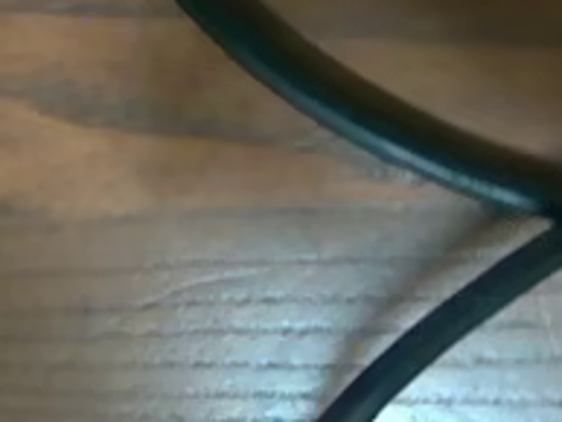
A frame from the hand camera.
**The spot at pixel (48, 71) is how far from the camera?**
15.5 cm.

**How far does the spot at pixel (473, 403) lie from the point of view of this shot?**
14.7 cm.

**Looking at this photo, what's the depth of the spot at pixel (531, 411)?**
14.5 cm.

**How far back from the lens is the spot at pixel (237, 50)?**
14.5 cm.

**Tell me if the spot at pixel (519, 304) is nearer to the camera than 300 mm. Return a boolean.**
True

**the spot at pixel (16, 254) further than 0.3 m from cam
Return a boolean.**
False

